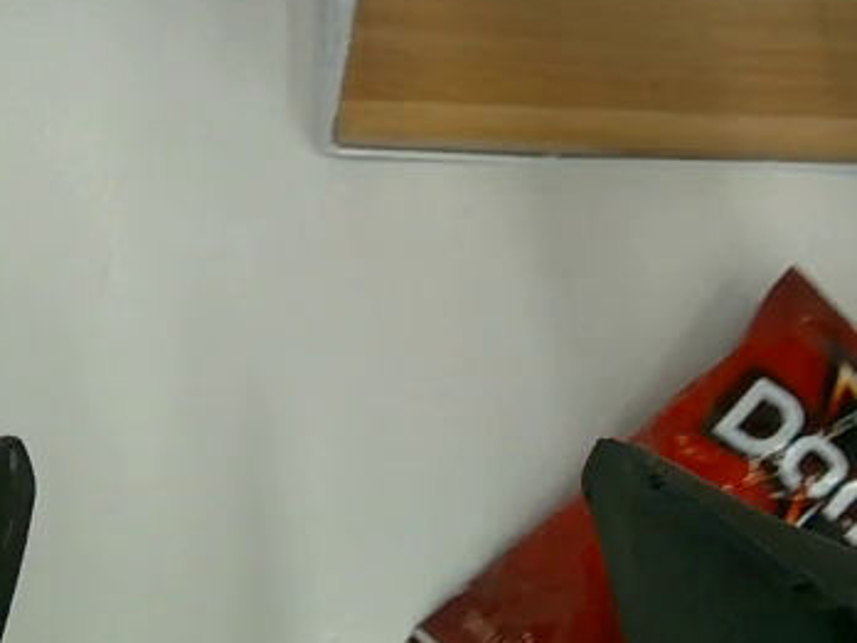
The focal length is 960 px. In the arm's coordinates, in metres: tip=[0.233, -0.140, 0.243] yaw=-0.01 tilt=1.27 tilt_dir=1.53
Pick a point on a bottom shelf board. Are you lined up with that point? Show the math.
Bottom shelf board: pixel (584, 6)
Where the gripper would land if lowered vertically: (260, 640)
Error right in the picture ~ 0.152 m
Error up in the picture ~ 0.308 m
Picture right, in the arm's axes = (cos(yaw), sin(yaw)) = (cos(-0.01), sin(-0.01)) = (1.000, -0.010)
Picture up, in the arm's axes = (-sin(yaw), cos(yaw)) = (0.010, 1.000)
Move = error right * picture right + error up * picture up = 0.152 * (1.000, -0.010) + 0.308 * (0.010, 1.000) = (0.155, 0.306) m
New position = tip + move = (0.233, -0.140) + (0.155, 0.306) = (0.388, 0.166) m
Length of the move = sqrt(0.155**2 + 0.306**2) = 0.343 m
Lined up (within 0.02 m)? 0.343 >= 0.02, so no
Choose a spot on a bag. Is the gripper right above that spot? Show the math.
Bag: pixel (821, 424)
Where the gripper would land if lowered vertically: (260, 640)
Error right in the picture ~ 0.207 m
Error up in the picture ~ 0.076 m
Picture right, in the arm's axes = (cos(yaw), sin(yaw)) = (cos(-0.01), sin(-0.01)) = (1.000, -0.010)
Picture up, in the arm's axes = (-sin(yaw), cos(yaw)) = (0.010, 1.000)
Move = error right * picture right + error up * picture up = 0.207 * (1.000, -0.010) + 0.076 * (0.010, 1.000) = (0.208, 0.074) m
New position = tip + move = (0.233, -0.140) + (0.208, 0.074) = (0.441, -0.066) m
Length of the move = sqrt(0.208**2 + 0.074**2) = 0.221 m
Lined up (within 0.02 m)? 0.221 >= 0.02, so no
